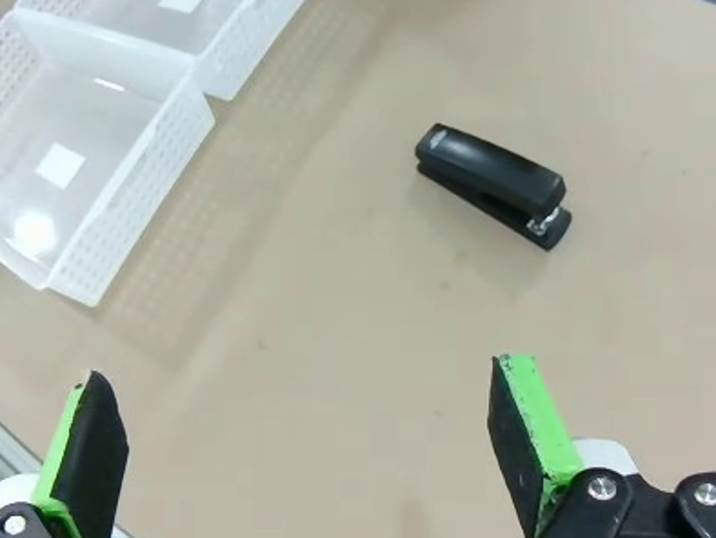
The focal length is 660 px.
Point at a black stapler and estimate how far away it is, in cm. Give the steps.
Position in the image: (507, 186)
Edge pixels: (426, 134), (569, 223)
Span in the image = sqrt((569 - 426)**2 + (223 - 134)**2) = 168 px
True span ~ 11.8 cm
Distance = focal length * true span / span in the image = 660 * 11.8 / 168 = 46.4 cm
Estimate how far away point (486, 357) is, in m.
0.427
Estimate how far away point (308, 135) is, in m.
0.534
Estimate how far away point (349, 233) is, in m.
0.487
